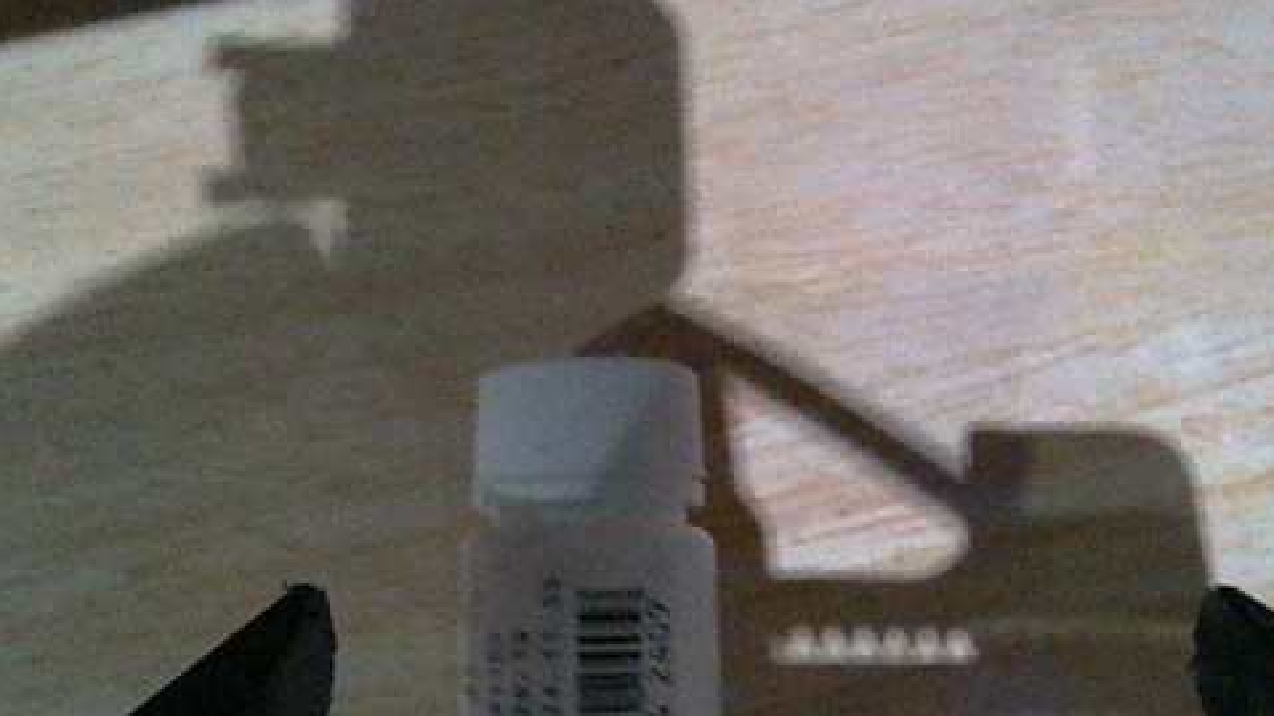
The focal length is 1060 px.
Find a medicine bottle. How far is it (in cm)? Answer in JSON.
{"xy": [591, 576], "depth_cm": 10.9}
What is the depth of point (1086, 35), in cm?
14.7
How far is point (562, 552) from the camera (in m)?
0.109
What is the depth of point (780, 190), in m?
0.144
